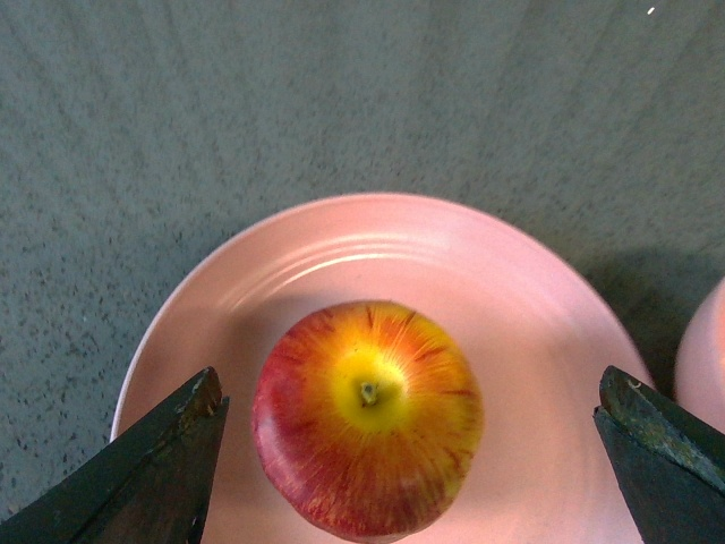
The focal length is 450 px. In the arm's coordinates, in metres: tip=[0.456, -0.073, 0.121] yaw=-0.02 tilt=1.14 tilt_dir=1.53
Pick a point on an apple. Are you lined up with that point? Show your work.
Apple: pixel (368, 417)
Spot straight below the gripper: (388, 408)
Error right in the picture ≈ -0.005 m
Error up in the picture ≈ -0.002 m
Picture right, in the arm's axes = (cos(yaw), sin(yaw)) = (cos(-0.02), sin(-0.02)) = (1.000, -0.020)
Picture up, in the arm's axes = (-sin(yaw), cos(yaw)) = (0.020, 1.000)
Move = error right × picture right + error up × picture up = -0.005 × (1.000, -0.020) + (-0.002) × (0.020, 1.000) = (-0.005, -0.002) m
Target = tip + move = (0.456, -0.073) + (-0.005, -0.002) = (0.451, -0.075) m
Length of the move = √((-0.005)² + (-0.002)²) = 0.005 m
Lined up (within 0.02 m)? 0.005 < 0.02, so yes
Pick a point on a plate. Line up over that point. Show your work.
Plate: pixel (510, 341)
Spot straight below the gripper: (388, 408)
Error right in the picture ≈ 0.062 m
Error up in the picture ≈ 0.052 m
Picture right, in the arm's axes = (cos(yaw), sin(yaw)) = (cos(-0.02), sin(-0.02)) = (1.000, -0.020)
Picture up, in the arm's axes = (-sin(yaw), cos(yaw)) = (0.020, 1.000)
Move = error right × picture right + error up × picture up = 0.062 × (1.000, -0.020) + 0.052 × (0.020, 1.000) = (0.063, 0.051) m
Target = tip + move = (0.456, -0.073) + (0.063, 0.051) = (0.519, -0.022) m
Length of the move = √(0.063² + 0.051²) = 0.081 m
Lined up before the move (within 0.02 m)? 0.081 ≥ 0.02, so no
